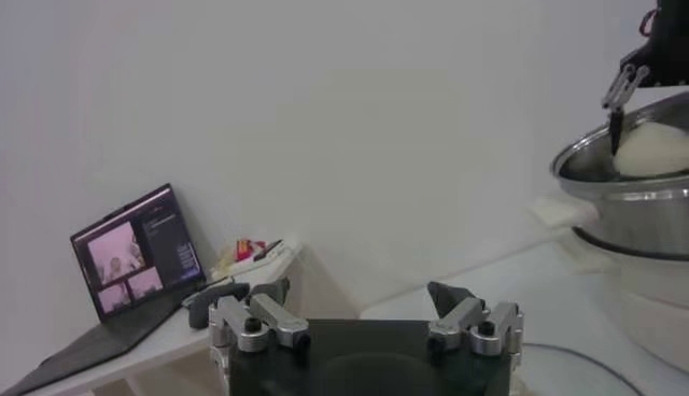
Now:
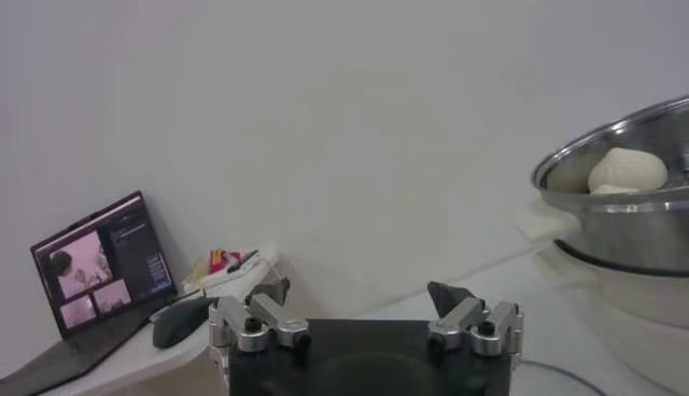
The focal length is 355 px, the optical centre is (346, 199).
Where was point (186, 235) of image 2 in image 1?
[213, 225]
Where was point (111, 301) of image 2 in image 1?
[144, 288]
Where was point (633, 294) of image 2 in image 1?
[650, 279]
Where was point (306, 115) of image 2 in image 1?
[327, 108]
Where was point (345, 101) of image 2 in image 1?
[365, 94]
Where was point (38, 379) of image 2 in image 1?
[84, 356]
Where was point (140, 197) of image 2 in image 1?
[170, 189]
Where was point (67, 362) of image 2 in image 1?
[107, 342]
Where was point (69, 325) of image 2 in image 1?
[107, 309]
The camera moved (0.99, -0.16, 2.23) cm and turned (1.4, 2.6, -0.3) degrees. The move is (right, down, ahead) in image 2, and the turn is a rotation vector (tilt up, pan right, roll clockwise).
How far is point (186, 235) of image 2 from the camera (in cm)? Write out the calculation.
Same point in image 1: (213, 225)
Lens distortion: small
With the camera's turn undone = (213, 225) rotated by (-1.4, -2.6, 0.3) degrees = (194, 234)
Parallax in x = 194 - 186 = 8 px, too small to triangulate
Estimated depth ≈ 80.2 cm
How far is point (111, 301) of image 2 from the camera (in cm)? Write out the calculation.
Same point in image 1: (144, 288)
Lens distortion: small
With the camera's turn undone = (144, 288) rotated by (-1.4, -2.6, 0.3) degrees = (120, 299)
Parallax in x = 120 - 111 = 9 px, too small to triangulate
Estimated depth ≈ 81.6 cm
